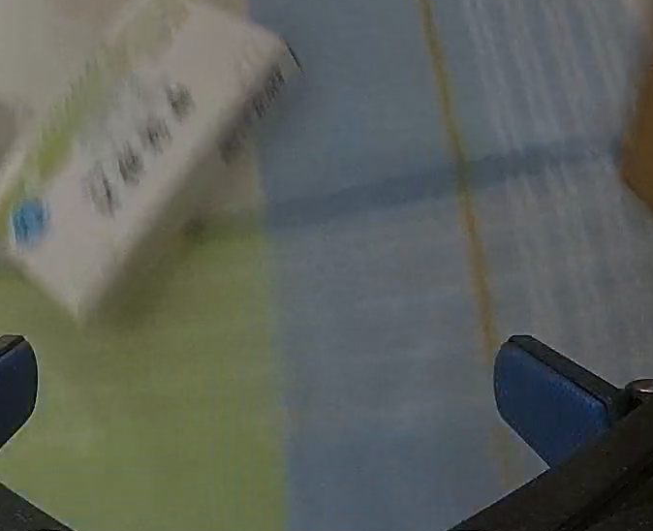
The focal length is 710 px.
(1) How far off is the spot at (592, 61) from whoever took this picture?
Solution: Approximately 240 mm
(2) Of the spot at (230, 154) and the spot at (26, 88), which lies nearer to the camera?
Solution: The spot at (230, 154)
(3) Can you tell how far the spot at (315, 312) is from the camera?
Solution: Approximately 241 mm
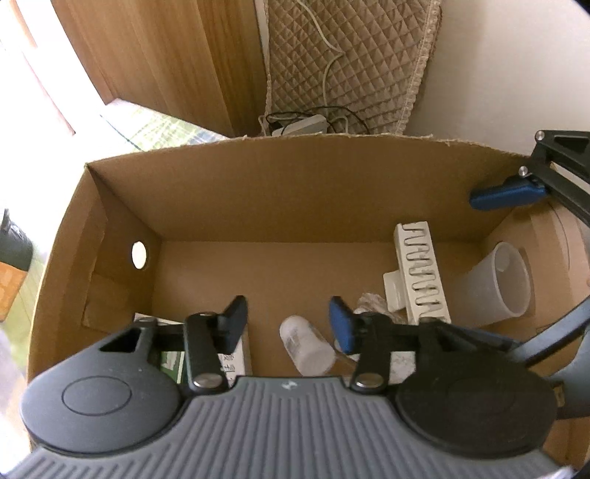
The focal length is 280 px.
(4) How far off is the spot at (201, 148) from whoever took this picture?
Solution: Approximately 146 mm
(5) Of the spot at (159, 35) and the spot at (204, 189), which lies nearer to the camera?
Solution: The spot at (204, 189)
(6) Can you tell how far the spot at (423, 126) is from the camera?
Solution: Approximately 646 mm
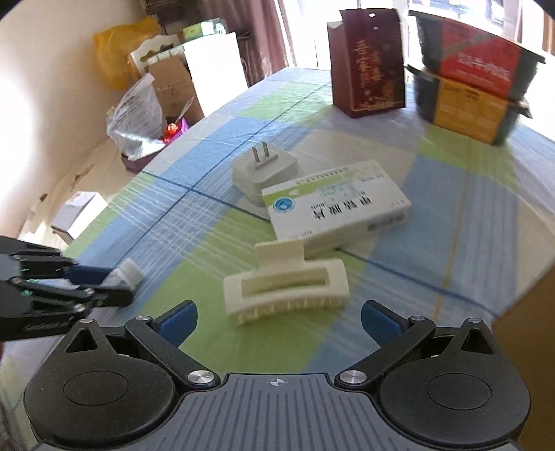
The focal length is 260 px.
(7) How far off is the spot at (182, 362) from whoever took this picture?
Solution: Approximately 64 mm
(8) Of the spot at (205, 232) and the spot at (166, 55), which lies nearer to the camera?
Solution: The spot at (205, 232)
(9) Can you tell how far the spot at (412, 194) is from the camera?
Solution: Approximately 236 mm
